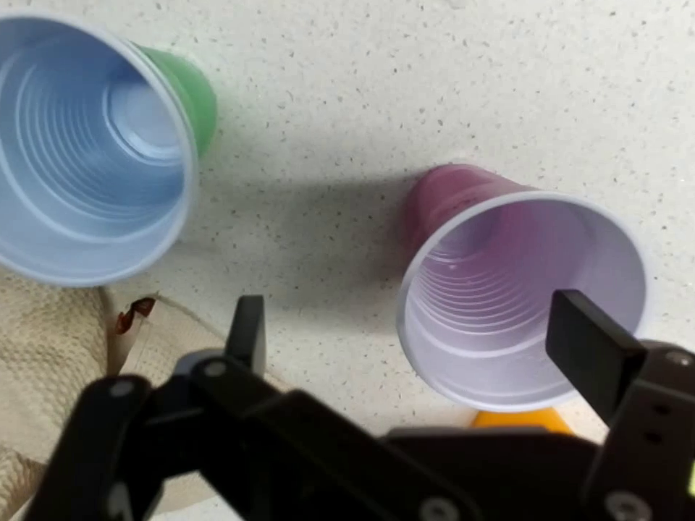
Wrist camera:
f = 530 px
Operator: does the spot at pixel [283, 187] sit further than 5 in away from the lens
Yes or no?
Robot: Yes.
Operator: How far is the spot at pixel [409, 34] from me, looking through this camera? Report lengths in inches.
Robot: 10.6
Operator: depth of the spot at pixel [304, 450]
Report lengths in inches.
Robot: 3.3
Operator: Which is farther out, the spot at pixel [389, 128] or the spot at pixel [350, 312]?
Robot: spot at pixel [350, 312]
Operator: What's the distance to the spot at pixel [531, 131] from the camera position? Report lengths in inches.
Robot: 11.5
Operator: Could you estimate how far the spot at pixel [218, 285] is from the camera? Report lengths in inches.
Robot: 12.7
